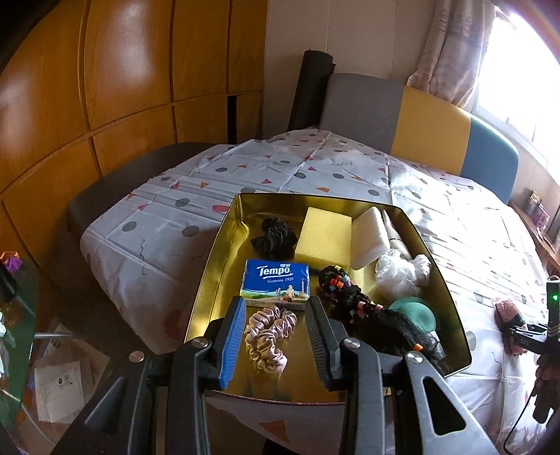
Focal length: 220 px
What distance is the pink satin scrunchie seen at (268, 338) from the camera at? ~178 mm.
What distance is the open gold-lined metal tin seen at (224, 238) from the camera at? ~271 mm.
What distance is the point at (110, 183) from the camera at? ~489 mm.
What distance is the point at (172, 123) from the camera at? ~740 mm.
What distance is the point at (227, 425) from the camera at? ~156 mm.
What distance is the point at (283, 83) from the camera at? ~1123 mm.
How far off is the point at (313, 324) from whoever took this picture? ~97 mm.
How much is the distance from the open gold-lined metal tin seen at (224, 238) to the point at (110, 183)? ~517 mm.
